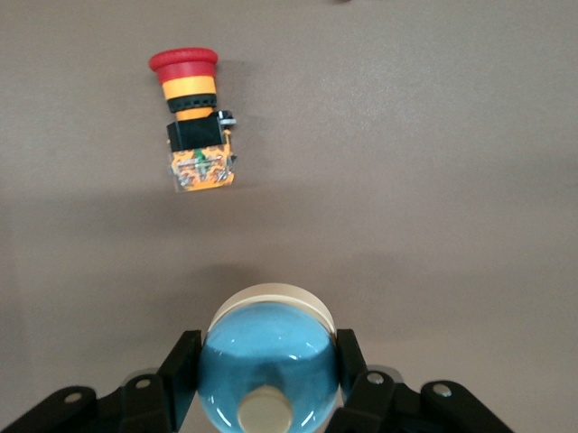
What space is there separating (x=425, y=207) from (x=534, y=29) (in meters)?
0.13

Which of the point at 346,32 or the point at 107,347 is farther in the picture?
the point at 107,347

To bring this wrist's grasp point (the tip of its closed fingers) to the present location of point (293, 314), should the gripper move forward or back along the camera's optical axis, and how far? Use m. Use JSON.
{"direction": "back", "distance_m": 0.027}

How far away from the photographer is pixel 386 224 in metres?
0.23

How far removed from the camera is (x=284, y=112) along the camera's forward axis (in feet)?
0.73

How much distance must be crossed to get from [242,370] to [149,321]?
14.7 centimetres

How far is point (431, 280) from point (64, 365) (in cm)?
26.9

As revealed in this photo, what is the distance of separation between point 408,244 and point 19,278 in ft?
0.88

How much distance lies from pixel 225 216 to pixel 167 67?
9.5cm

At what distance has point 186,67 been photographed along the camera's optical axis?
0.611ft

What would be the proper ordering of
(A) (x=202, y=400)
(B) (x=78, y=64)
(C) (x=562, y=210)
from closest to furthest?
(A) (x=202, y=400) → (B) (x=78, y=64) → (C) (x=562, y=210)

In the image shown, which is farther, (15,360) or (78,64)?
(15,360)

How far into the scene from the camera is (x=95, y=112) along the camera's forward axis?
22.0 centimetres

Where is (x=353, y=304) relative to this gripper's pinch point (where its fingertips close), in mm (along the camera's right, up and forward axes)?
(55, -1, 81)

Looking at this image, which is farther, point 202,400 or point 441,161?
point 441,161

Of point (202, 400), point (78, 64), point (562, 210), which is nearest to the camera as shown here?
point (202, 400)

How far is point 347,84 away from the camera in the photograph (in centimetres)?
22.0

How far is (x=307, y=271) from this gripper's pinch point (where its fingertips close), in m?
0.08

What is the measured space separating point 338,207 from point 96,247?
16.6cm

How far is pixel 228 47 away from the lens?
0.21 meters

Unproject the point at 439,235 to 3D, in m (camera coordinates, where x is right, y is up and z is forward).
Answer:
(0.101, -0.012, 0.237)

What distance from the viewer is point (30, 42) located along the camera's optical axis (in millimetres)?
212

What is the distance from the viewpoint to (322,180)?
0.755ft

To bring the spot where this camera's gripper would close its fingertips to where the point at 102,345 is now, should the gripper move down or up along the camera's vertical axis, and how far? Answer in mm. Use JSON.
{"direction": "down", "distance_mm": 32}

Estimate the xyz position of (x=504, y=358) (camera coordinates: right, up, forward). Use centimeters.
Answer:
(15.7, -10.3, 25.4)

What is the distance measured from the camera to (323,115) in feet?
0.73

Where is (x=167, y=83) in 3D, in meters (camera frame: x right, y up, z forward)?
(-0.068, 0.074, 0.190)
